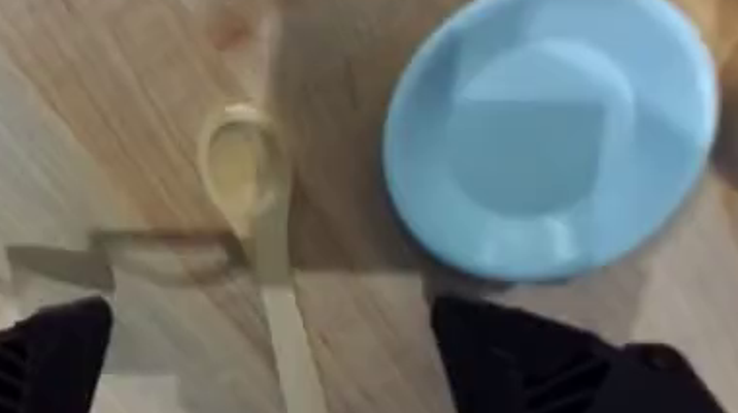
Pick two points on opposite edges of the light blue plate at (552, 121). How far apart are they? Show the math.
True size ≈ 7.9 cm
Opposite edges: (385, 127), (715, 127)
Apparent size = 715 - 385 = 330 px
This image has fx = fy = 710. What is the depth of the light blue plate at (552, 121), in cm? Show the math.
Distance = focal length * true size / apparent size = 710 * 7.9 / 330 = 17.0 cm
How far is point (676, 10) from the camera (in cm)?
16.0
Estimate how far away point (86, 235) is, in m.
0.21
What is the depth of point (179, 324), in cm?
22.2
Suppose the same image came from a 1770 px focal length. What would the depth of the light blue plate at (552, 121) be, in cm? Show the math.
Distance = focal length * true size / apparent size = 1770 * 7.9 / 330 = 42.4 cm
